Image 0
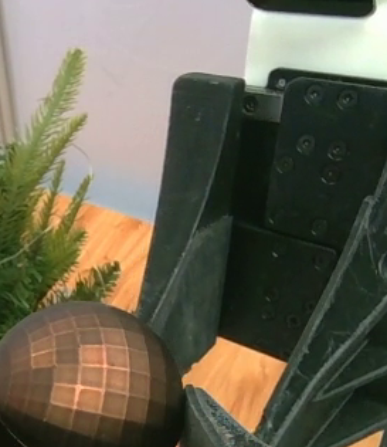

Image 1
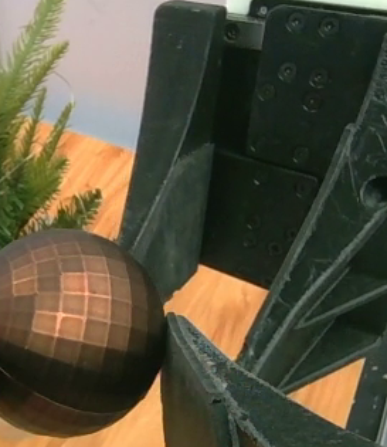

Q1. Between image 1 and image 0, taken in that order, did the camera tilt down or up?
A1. Up.

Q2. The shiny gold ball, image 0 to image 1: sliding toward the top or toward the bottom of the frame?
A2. Toward the top.

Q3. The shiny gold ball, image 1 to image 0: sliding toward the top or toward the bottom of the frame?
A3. Toward the bottom.

